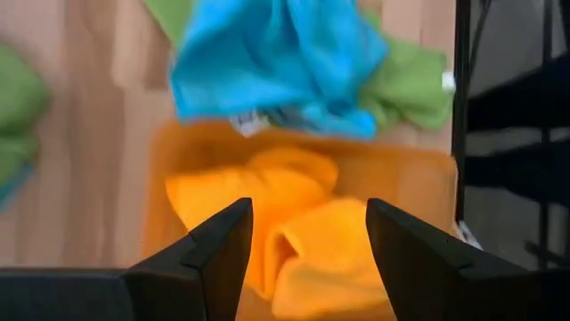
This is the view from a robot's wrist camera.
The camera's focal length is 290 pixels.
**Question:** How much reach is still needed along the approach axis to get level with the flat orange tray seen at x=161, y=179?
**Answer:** About 138 mm.

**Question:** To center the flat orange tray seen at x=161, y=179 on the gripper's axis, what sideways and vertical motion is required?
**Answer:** You'd move 122 mm to the left and 46 mm down.

